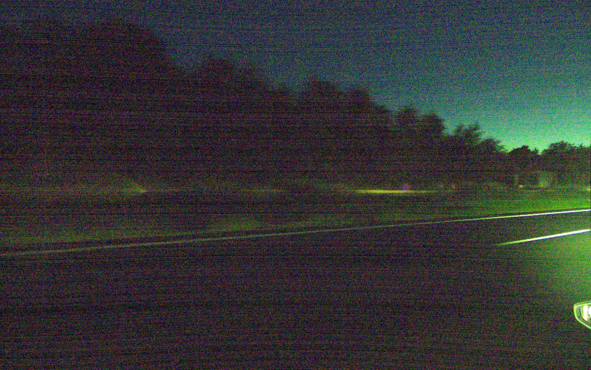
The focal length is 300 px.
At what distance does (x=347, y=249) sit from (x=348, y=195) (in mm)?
7187

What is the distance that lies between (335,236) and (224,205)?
13.5ft

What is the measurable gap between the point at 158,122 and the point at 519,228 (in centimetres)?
2935

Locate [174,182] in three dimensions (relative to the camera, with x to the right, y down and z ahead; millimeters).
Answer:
(-12240, -486, 30117)

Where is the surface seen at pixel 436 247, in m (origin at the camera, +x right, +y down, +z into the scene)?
(3.44, 1.42, 7.50)

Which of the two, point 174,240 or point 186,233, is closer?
point 174,240

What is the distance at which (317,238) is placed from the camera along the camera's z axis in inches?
331

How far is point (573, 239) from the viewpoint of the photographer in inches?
355

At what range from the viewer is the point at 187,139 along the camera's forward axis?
31.7 meters

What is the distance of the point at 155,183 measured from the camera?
2860 centimetres

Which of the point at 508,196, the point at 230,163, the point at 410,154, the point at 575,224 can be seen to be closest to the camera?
the point at 575,224

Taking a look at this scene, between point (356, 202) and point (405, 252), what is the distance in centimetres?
736

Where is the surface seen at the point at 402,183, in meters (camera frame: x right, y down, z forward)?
(16.58, -0.60, 48.01)

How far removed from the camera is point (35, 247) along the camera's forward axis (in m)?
6.79

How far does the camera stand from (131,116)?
28.6 meters

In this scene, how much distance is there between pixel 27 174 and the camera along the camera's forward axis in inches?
988

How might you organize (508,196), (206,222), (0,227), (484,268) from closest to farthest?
(484,268)
(0,227)
(206,222)
(508,196)

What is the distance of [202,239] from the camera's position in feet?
26.1

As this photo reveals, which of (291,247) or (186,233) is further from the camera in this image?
(186,233)

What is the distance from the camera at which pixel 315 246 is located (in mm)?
7248

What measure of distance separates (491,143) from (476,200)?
213 ft

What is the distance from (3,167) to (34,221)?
24254mm

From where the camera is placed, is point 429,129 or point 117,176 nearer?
point 117,176
